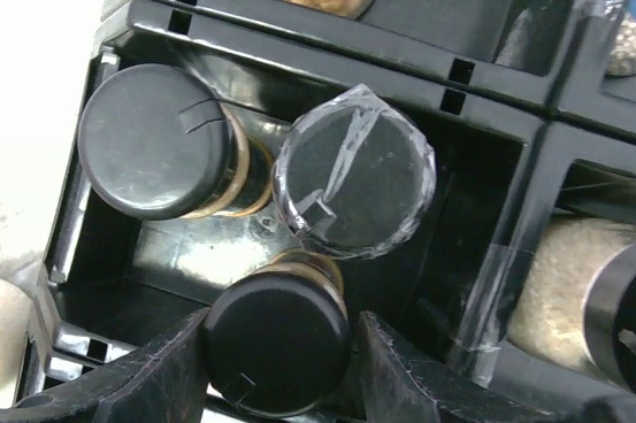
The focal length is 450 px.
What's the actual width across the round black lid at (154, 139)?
approx. 4.0 centimetres

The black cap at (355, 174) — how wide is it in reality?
approx. 4.0 centimetres

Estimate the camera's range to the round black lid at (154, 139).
approx. 11.7 centimetres

